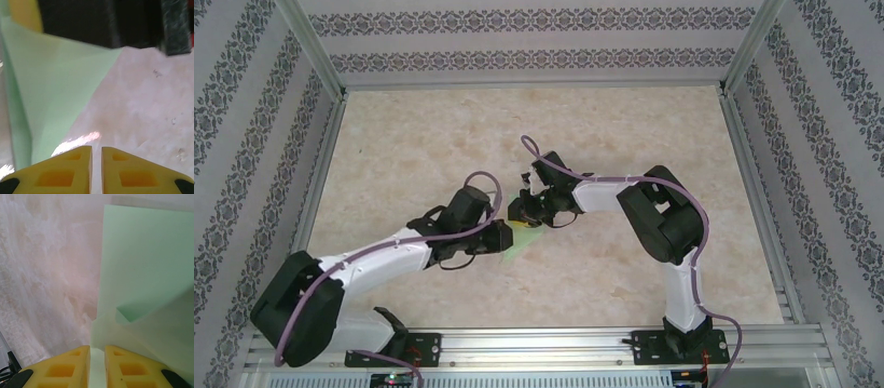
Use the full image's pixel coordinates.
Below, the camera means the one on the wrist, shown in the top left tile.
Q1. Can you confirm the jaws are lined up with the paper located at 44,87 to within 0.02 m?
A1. No

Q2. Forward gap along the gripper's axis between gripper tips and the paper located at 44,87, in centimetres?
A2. Around 5.8 cm forward.

